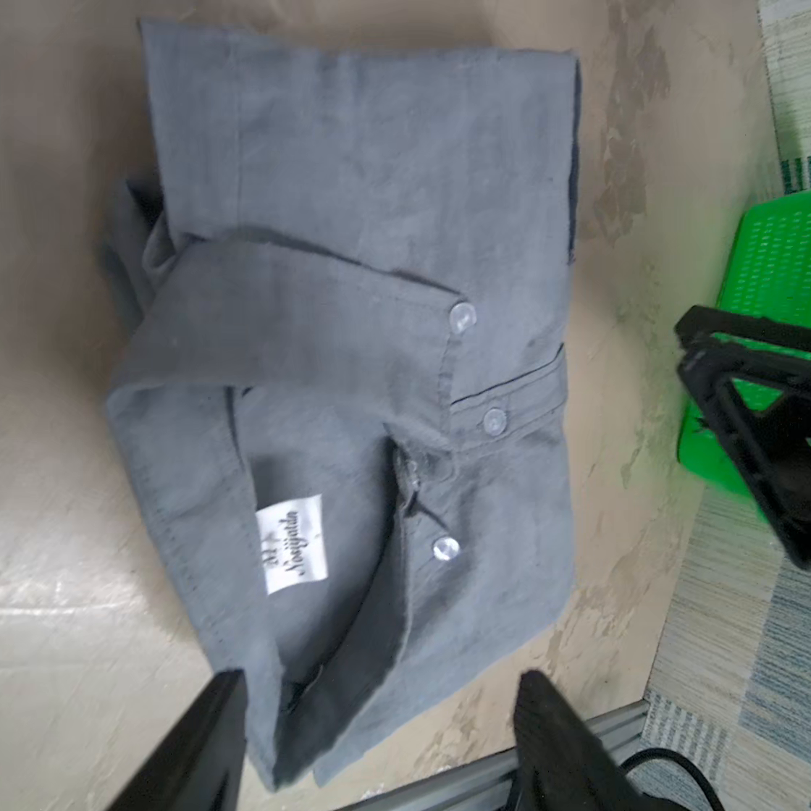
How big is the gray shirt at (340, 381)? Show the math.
True span ≈ 25.8 cm
Edges: (335, 775), (345, 54)
Apparent span = sqrt((345 - 335)^2 + (775 - 54)^2) = 721 px
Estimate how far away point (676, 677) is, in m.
0.704
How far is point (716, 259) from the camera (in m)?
0.548
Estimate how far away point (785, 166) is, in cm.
68.8
